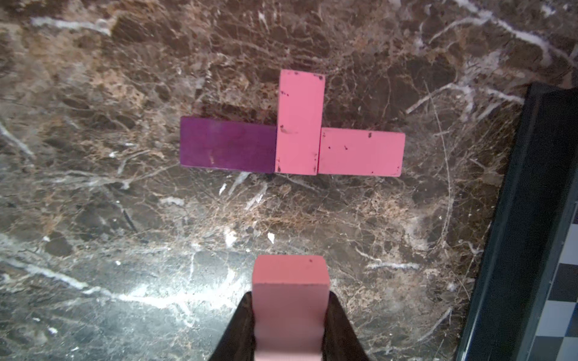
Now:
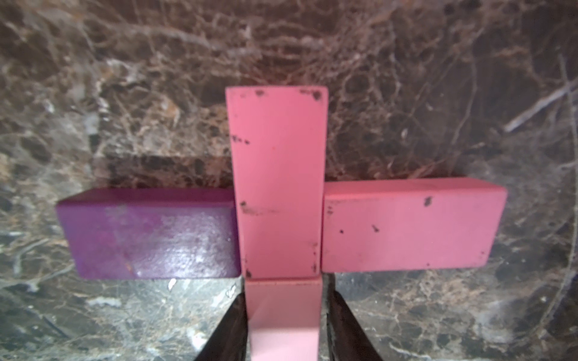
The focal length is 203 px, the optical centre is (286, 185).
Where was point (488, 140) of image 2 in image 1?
[399, 116]
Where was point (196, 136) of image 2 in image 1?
[255, 96]
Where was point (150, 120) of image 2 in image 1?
[232, 85]
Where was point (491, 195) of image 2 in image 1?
[398, 135]
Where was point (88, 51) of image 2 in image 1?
[208, 47]
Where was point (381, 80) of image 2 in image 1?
[348, 81]
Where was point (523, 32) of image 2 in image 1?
[407, 69]
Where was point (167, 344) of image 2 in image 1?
[208, 240]
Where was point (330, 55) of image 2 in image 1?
[325, 66]
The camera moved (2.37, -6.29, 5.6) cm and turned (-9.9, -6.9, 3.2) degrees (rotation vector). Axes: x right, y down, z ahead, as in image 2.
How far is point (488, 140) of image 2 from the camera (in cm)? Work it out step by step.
Same point in image 1: (399, 116)
Lens distortion: small
Corrected for the turn = (399, 116) rotated by (9.9, 6.9, -3.2) degrees = (440, 58)
Parallax in y = 58 - 140 = -82 px
Pixels from centre = 58 - 185 = -127 px
Depth = (focal length * move down - pixels from centre * move ahead) / parallax = (203 * (-6.29) - (-127) * 5.6) / (-82) = (-1276.87 - (-711.2)) / (-82) = -565.67 / (-82) = 6.9 cm
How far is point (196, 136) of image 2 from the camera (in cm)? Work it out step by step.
Same point in image 1: (255, 96)
Lens distortion: small, but non-square pixels can throw off triangulation
Depth by eye ~ 7.4 cm
